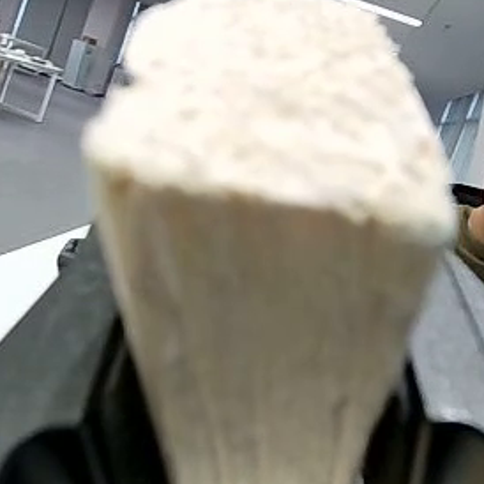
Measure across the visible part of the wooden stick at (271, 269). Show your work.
Actual span: about 3.8 cm
Edges: (122, 311), (454, 219)
Apparent span = sqrt((454 - 122)^2 + (311 - 219)^2) = 345 px
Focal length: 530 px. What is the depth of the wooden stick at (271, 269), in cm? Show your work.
Distance from the camera = focal length * actual span / apparent span = 530 * 3.8 / 345 = 5.8 cm
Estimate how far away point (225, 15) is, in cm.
6.6
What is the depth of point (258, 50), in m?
0.06
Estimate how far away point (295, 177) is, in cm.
5.3
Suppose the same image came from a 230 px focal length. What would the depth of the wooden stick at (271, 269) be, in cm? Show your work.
Distance from the camera = focal length * actual span / apparent span = 230 * 3.8 / 345 = 2.5 cm
